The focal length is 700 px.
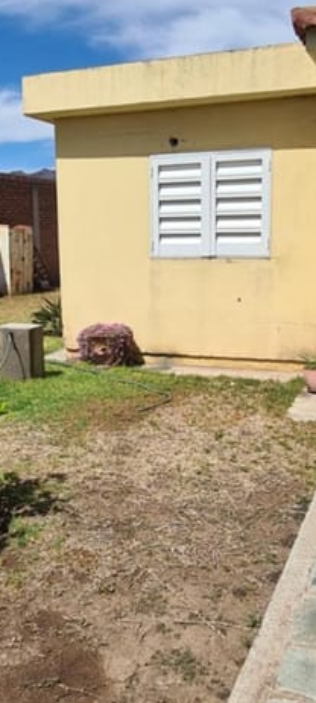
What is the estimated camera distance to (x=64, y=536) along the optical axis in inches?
165

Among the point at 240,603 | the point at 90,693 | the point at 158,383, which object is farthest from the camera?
the point at 158,383

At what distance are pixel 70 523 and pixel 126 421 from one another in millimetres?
2321

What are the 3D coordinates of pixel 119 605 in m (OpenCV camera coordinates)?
(-0.19, 1.25, 3.44)

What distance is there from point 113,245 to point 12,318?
5.31m

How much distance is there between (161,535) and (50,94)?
20.9 ft

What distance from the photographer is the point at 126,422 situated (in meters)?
6.60

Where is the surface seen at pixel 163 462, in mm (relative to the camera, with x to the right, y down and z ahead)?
(39, 878, 5532)

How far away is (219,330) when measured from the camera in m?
8.66

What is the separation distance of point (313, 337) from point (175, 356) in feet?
5.85

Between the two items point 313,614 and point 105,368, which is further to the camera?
point 105,368

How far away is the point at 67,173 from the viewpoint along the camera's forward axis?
912 centimetres

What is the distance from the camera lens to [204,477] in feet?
17.0

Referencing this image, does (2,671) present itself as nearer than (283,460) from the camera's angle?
Yes

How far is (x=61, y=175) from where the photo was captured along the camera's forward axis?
361 inches

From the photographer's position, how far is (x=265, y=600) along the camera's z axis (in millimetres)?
3465

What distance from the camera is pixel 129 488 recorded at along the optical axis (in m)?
4.98

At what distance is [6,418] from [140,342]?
2705 millimetres

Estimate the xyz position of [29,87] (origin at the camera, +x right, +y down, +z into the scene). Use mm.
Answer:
(-1640, -3371, 8798)

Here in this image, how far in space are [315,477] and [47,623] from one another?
8.31 feet

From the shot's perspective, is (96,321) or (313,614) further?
(96,321)

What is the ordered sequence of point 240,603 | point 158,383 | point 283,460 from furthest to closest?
1. point 158,383
2. point 283,460
3. point 240,603

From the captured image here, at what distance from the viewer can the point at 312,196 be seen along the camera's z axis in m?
7.95
